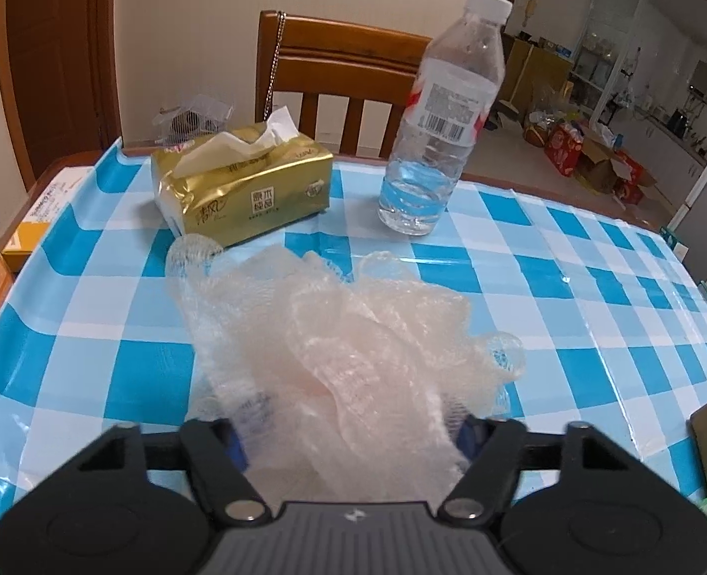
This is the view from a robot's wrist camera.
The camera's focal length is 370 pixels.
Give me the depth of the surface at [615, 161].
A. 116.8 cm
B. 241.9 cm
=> B
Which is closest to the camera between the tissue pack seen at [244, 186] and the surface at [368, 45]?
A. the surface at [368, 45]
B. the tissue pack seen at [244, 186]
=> B
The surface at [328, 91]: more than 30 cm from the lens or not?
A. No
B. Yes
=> B
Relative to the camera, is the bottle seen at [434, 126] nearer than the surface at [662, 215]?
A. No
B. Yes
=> B
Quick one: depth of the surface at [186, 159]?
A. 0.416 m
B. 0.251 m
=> B
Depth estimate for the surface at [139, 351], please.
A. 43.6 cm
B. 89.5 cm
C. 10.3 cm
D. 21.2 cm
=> D
